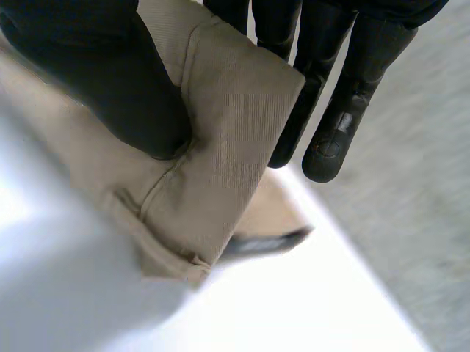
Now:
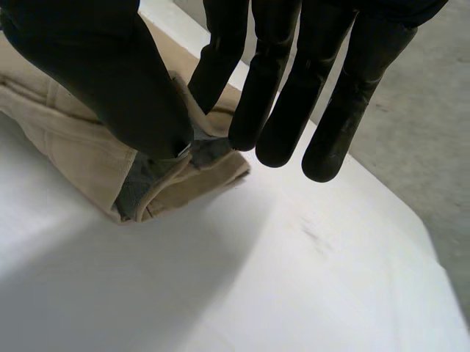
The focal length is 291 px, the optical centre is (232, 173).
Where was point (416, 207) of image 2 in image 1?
out of view
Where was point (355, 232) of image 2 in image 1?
out of view
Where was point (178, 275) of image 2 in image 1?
out of view
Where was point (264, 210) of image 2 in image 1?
out of view
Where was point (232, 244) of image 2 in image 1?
out of view
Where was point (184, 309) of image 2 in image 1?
out of view
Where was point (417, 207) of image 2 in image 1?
out of view
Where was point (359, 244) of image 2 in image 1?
out of view
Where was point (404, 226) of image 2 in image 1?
out of view
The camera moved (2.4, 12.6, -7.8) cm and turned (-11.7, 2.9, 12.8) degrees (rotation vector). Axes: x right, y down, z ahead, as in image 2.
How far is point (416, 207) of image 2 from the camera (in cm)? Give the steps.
Match in image 1: out of view, so can't triangulate
Depth ~ 61.0 cm
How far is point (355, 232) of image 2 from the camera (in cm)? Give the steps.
Match in image 1: out of view, so can't triangulate
Depth ~ 35.2 cm
